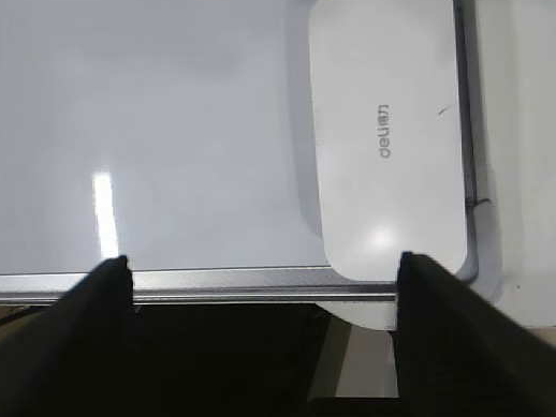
1. Distance between the point at [455, 12] and the point at [480, 157] please
(in meters) Digits only.
0.068
2. So how far away from us is the point at [455, 12] in this picture (meters)? Digits only.
0.243
3. I'd like the distance from the camera to the point at [485, 318]. (in meters) Digits only.
0.091
4. Based on this photo, what's the distance between the point at [202, 219] and the point at [552, 218] (meters)? Digits only.
0.174
